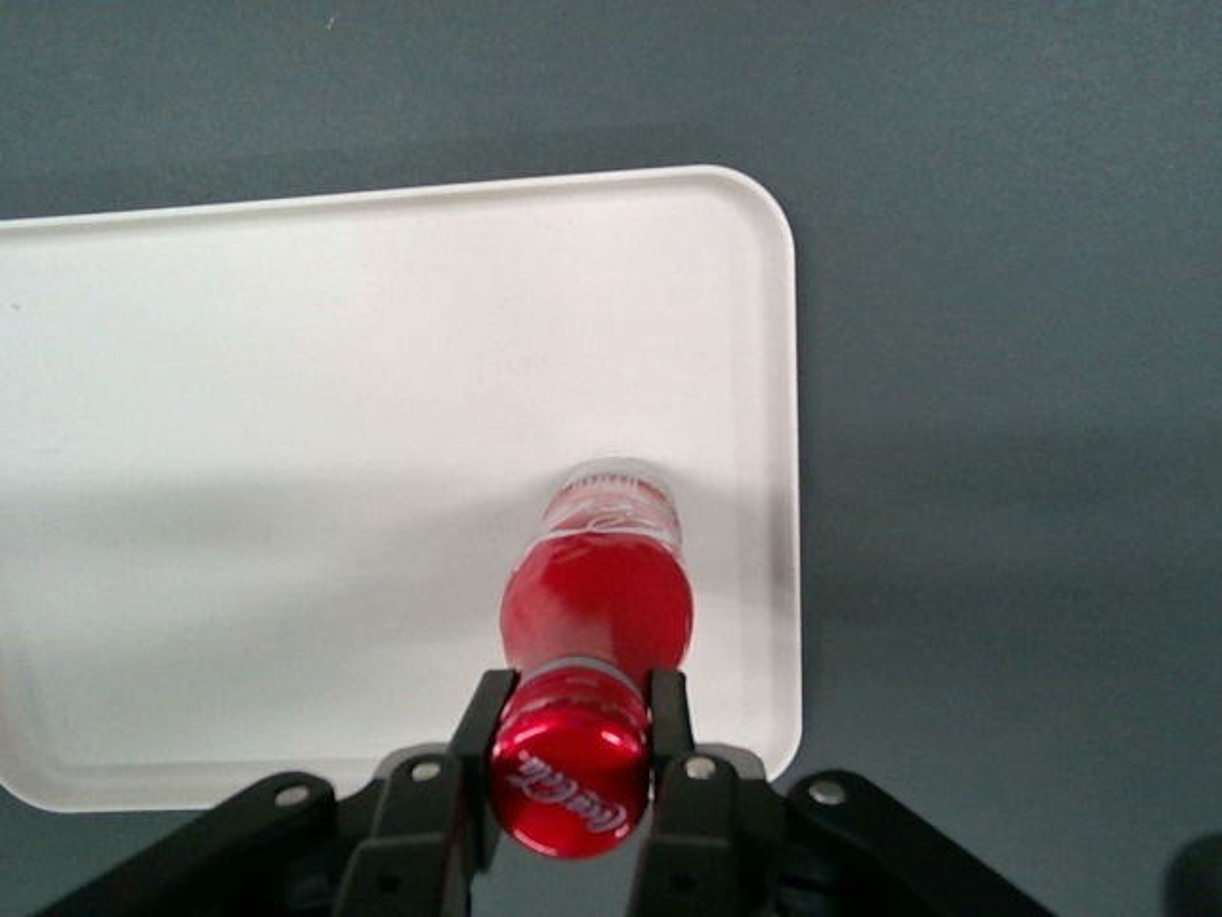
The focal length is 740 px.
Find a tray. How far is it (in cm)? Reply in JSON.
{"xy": [294, 425], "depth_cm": 30.5}
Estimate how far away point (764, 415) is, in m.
0.297
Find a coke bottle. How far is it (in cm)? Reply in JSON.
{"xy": [596, 610], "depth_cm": 16.7}
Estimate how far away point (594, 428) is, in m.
0.301
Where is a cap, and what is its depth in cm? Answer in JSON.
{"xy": [569, 753], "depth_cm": 12.4}
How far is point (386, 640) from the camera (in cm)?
32.5
